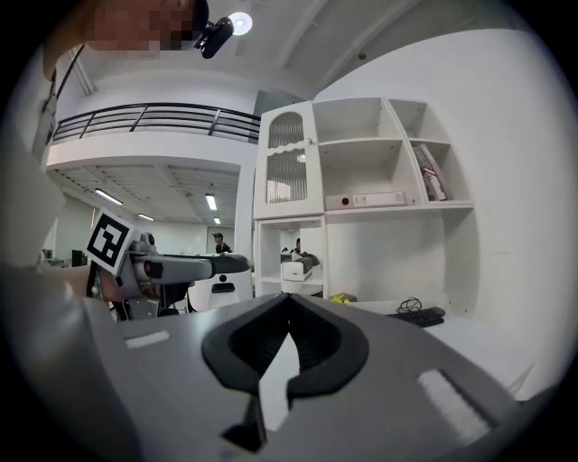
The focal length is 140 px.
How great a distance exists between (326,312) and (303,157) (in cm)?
59.4

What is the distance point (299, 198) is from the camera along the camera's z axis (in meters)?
0.528

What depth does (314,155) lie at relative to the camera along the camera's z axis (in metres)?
0.529

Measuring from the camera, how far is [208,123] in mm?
1850

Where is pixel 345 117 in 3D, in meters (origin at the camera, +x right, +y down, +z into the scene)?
(0.328, -0.659, 0.649)

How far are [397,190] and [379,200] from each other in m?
0.269

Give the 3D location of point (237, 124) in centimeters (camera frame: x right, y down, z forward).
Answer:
(-101.0, -197.6, 212.0)

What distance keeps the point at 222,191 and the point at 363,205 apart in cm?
331.6

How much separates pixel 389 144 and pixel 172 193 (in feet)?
13.421

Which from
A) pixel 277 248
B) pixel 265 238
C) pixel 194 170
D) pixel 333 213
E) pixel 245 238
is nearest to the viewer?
pixel 333 213

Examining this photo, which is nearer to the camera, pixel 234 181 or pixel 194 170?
pixel 194 170

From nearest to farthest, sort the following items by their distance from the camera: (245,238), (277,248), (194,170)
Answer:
(277,248)
(245,238)
(194,170)

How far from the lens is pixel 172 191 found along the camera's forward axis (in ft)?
8.643

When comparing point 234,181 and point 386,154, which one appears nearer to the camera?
point 386,154

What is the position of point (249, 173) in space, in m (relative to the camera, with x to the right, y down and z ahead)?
(-0.608, -0.816, 1.916)

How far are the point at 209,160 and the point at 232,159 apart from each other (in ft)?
1.123

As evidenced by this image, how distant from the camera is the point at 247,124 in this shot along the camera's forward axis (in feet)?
7.236

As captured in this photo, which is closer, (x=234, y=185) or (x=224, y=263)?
(x=224, y=263)

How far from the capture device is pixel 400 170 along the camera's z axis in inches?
20.36

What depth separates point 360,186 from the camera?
70.8cm

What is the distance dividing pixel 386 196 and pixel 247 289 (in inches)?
43.45

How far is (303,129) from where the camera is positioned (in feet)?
1.854

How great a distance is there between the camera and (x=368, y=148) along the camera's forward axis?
0.529 m
